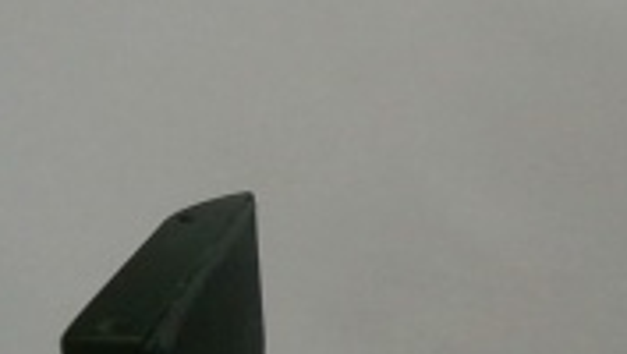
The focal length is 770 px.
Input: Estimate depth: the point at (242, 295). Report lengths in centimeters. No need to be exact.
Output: Roughly 9 cm.
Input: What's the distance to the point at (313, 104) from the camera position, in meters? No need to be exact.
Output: Roughly 0.22 m.
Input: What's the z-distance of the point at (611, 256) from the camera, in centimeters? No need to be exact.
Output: Roughly 17 cm.
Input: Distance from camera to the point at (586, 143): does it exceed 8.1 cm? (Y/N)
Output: Y.
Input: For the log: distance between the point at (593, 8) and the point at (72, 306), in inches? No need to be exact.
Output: Roughly 6 in.
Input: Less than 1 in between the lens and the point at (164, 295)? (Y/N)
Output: N.
